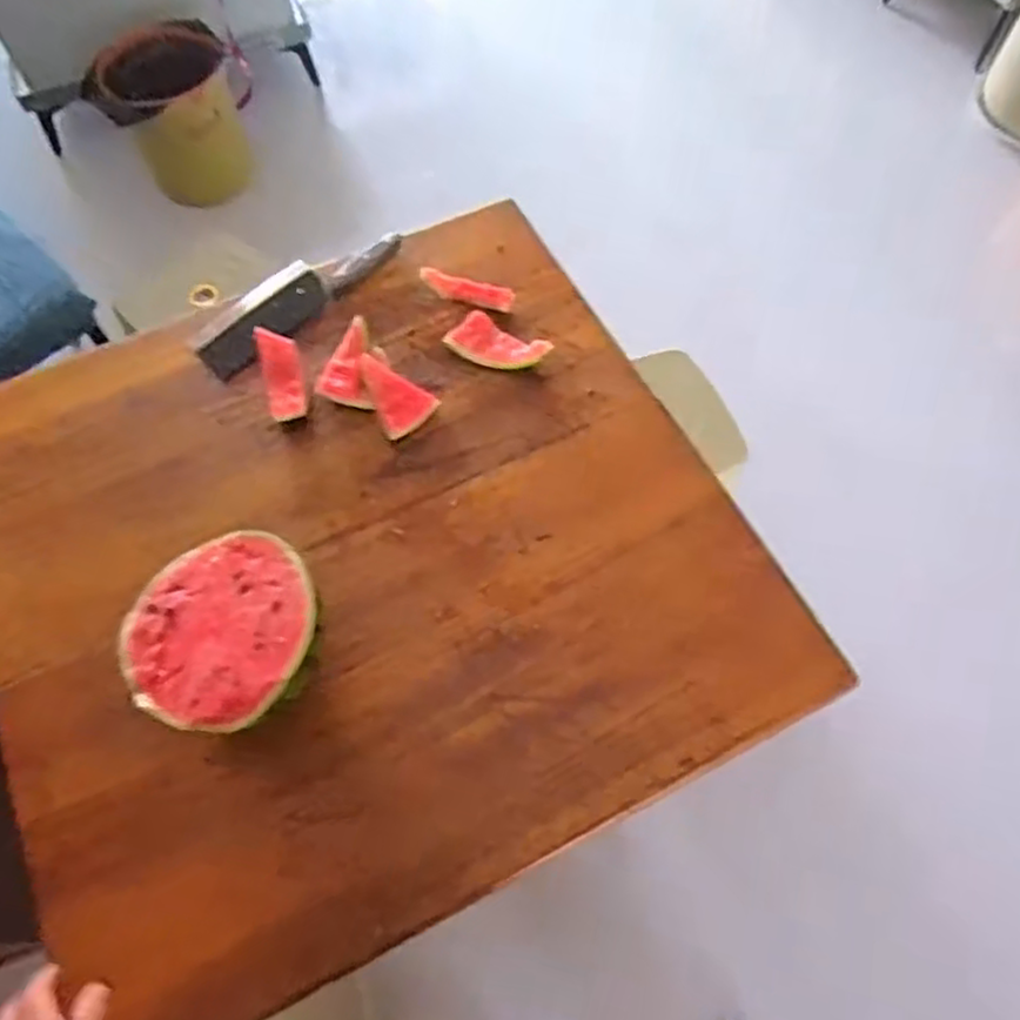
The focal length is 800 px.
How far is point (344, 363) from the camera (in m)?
0.94
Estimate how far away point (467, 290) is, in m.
0.98
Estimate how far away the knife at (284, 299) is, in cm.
99.7
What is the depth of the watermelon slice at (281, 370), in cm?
94.1
